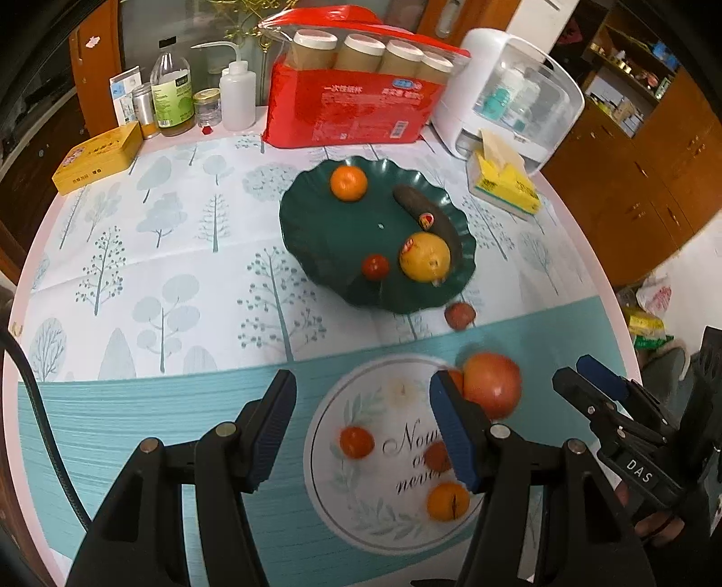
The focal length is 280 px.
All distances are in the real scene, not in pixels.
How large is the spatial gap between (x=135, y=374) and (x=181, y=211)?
0.674 feet

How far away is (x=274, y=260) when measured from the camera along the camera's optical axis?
0.28 m

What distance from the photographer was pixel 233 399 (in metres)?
0.21

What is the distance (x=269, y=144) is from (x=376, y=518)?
0.51m

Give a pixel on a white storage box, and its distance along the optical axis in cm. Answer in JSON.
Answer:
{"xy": [510, 95], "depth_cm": 37.7}

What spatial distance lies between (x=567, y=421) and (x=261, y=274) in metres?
0.43

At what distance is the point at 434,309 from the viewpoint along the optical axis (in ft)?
0.99

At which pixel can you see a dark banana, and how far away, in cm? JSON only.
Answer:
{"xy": [429, 217], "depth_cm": 32.1}

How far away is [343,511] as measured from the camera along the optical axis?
193 millimetres

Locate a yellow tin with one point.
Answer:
[97, 156]

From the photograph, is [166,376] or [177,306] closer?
[166,376]

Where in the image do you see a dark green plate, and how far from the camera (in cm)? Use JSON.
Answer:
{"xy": [325, 235], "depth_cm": 30.5}

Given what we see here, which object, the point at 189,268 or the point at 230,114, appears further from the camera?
the point at 230,114

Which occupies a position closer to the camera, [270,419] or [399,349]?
[270,419]

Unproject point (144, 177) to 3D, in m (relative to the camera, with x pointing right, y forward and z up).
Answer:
(-0.328, 0.295, 0.196)

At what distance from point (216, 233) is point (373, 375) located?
23.3 cm

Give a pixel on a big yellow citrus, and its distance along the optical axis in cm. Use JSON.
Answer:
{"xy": [425, 258], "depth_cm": 26.9}

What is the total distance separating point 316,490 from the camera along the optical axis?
197 mm

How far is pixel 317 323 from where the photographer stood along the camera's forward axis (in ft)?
0.86

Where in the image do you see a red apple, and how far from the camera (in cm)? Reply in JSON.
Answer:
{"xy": [492, 384], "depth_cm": 21.4}

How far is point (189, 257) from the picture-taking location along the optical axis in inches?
10.29

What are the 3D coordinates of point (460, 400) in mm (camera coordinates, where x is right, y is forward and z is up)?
(37, 93, -34)

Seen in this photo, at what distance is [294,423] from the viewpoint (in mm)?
220
